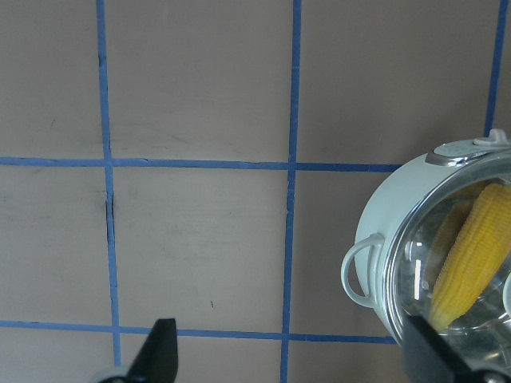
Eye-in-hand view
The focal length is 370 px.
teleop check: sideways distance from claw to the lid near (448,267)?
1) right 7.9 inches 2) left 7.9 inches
1
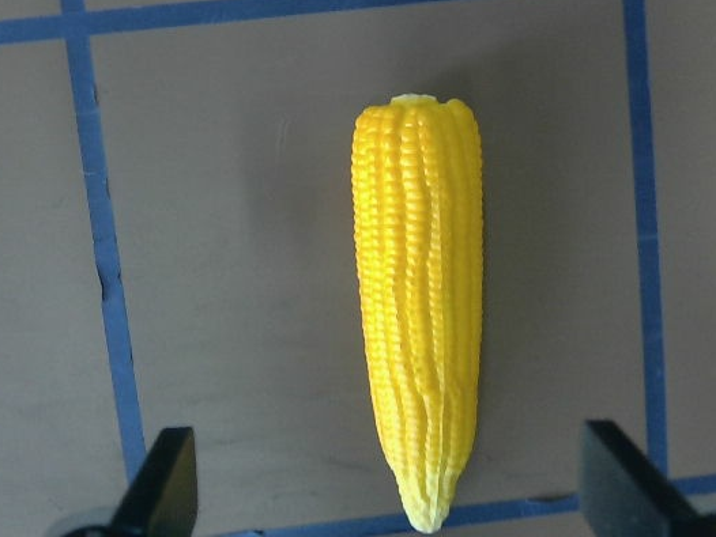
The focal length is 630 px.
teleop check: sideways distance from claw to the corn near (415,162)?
Right 0.7 inches
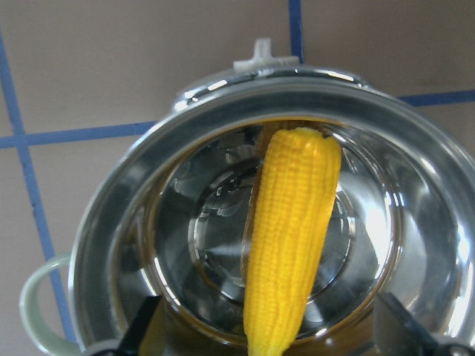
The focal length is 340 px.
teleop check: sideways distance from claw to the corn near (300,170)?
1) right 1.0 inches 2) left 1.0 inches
1
